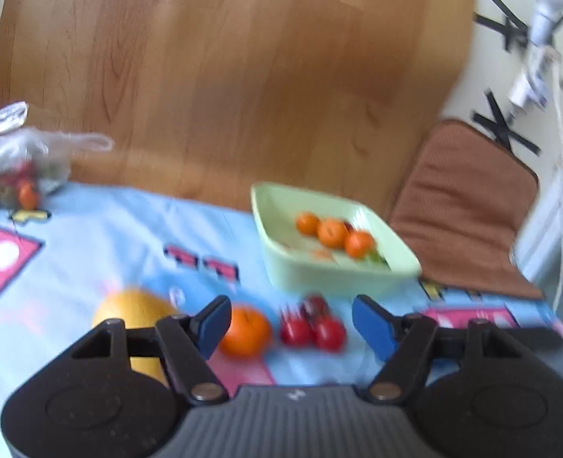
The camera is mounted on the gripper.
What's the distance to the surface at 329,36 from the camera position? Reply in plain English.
From the viewpoint of this photo, the surface at 329,36 is 330 millimeters away.
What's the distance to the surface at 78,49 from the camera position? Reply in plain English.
From the viewpoint of this photo, the surface at 78,49 is 308 millimeters away.
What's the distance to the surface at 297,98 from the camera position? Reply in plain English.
From the viewpoint of this photo, the surface at 297,98 is 383 millimeters away.
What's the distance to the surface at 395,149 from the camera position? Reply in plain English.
From the viewpoint of this photo, the surface at 395,149 is 441 millimeters away.
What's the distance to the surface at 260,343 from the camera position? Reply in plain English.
From the viewpoint of this photo, the surface at 260,343 is 196 millimeters away.
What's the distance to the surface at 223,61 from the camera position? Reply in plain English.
From the viewpoint of this photo, the surface at 223,61 is 346 millimeters away.
